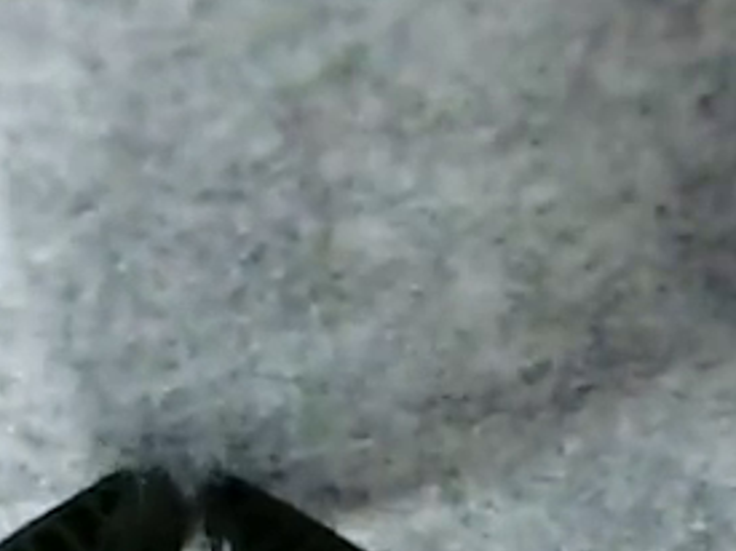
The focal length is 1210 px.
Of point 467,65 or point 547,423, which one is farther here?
point 547,423

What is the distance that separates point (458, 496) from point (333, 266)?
0.041m

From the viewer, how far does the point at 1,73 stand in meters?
0.118

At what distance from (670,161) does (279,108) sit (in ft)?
0.136

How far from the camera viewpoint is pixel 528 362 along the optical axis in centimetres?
14.6

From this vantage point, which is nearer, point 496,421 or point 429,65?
point 429,65

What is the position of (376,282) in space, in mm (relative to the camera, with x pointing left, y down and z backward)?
(-1, 1, -137)

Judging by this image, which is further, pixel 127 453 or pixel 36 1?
pixel 127 453

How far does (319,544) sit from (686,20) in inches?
2.44

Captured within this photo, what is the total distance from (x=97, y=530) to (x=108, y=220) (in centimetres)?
3.3

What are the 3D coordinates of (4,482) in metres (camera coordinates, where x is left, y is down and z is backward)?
(0.046, 0.026, -0.150)

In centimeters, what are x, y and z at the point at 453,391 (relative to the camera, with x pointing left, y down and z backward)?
(-1.0, 1.4, -14.8)

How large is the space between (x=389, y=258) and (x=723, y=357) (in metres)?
0.043

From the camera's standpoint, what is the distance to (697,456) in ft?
0.519

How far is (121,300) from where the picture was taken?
135mm

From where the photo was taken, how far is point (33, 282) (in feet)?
0.435

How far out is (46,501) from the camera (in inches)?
6.00

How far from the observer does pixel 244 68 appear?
121 mm

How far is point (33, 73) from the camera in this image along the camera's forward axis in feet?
0.388

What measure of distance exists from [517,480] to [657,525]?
0.070 feet

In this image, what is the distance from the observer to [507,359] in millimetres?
146
